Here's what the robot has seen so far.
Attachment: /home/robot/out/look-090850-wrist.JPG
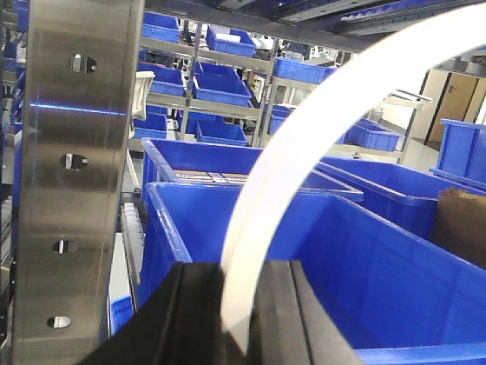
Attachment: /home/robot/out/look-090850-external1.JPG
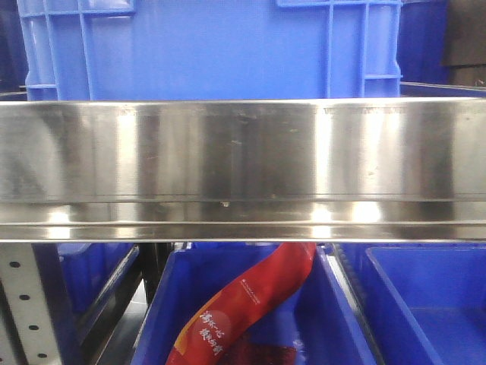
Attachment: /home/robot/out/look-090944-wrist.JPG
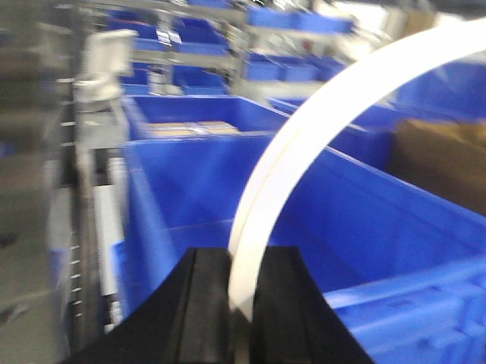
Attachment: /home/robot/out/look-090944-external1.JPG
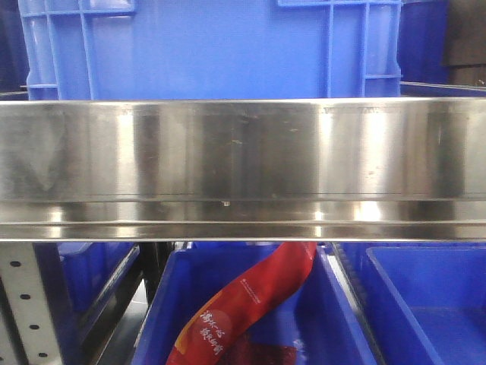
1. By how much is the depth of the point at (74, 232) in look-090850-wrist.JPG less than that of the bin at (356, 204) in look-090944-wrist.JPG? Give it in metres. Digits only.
0.263
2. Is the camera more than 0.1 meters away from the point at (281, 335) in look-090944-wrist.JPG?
Nope
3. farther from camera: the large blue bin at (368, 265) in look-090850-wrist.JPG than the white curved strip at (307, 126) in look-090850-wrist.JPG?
Yep
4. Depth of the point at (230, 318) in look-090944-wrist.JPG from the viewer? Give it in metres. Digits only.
0.093
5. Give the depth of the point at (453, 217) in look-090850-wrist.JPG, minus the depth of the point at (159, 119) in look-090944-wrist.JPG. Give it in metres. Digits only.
-0.248
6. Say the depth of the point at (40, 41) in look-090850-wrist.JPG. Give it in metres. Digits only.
0.204
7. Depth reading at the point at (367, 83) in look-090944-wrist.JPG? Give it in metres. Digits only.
0.099
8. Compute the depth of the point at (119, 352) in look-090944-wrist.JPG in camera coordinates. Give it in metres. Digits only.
0.070
